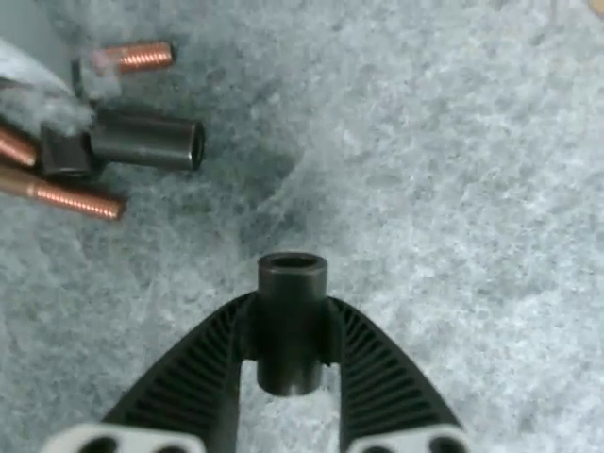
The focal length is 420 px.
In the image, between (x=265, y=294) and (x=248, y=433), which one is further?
(x=248, y=433)

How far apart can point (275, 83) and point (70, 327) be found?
11.5 centimetres

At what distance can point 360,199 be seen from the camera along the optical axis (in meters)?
0.157

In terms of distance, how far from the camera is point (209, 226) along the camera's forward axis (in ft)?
0.507

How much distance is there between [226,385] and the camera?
0.090m

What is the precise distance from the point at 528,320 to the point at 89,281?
0.530 feet

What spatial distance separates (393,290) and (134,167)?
105mm

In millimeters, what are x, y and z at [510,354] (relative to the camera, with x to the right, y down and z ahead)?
(74, 47, 159)

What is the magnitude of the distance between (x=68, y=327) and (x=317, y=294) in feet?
0.321

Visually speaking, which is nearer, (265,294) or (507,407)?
(265,294)

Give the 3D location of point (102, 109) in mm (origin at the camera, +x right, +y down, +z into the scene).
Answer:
(-75, -42, 152)

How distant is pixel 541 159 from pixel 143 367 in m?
0.166

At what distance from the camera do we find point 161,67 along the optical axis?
0.511 feet

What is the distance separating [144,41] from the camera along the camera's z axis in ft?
0.512

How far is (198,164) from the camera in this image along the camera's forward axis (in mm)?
153

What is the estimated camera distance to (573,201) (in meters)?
0.162

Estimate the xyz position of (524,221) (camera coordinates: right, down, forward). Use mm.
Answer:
(80, -2, 161)

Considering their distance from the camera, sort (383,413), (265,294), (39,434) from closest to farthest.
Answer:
(383,413) → (265,294) → (39,434)

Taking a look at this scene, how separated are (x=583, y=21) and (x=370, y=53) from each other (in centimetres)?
8.6

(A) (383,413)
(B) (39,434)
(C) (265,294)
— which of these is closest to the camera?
(A) (383,413)

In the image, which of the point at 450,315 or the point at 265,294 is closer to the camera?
the point at 265,294

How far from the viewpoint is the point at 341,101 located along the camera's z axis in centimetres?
15.9

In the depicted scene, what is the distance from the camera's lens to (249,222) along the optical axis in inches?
6.11
